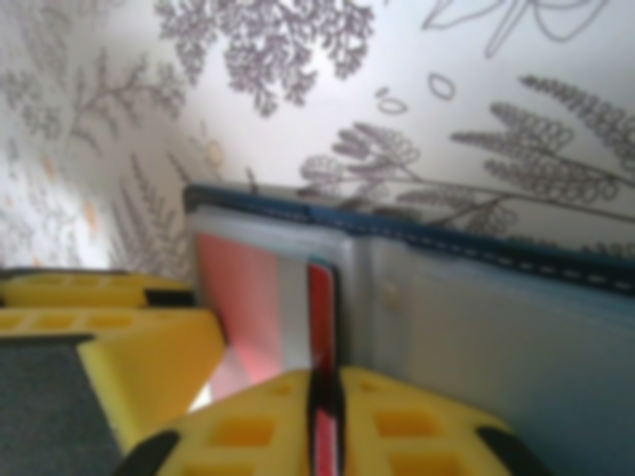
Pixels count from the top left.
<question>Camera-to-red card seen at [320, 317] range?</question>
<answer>8.9cm</answer>
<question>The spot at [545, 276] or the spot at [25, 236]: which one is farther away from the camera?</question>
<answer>the spot at [25, 236]</answer>
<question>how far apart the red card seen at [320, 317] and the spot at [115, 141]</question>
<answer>12.5cm</answer>
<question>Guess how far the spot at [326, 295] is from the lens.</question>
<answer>8.5cm</answer>
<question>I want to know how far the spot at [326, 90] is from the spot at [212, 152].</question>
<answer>4.7cm</answer>
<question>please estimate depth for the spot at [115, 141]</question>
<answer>16.0cm</answer>
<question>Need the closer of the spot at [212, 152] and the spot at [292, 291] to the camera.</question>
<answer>the spot at [292, 291]</answer>
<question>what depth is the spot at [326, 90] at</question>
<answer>8.4cm</answer>
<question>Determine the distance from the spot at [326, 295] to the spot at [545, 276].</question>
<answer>4.2cm</answer>
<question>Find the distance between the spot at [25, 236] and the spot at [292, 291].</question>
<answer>33.6cm</answer>
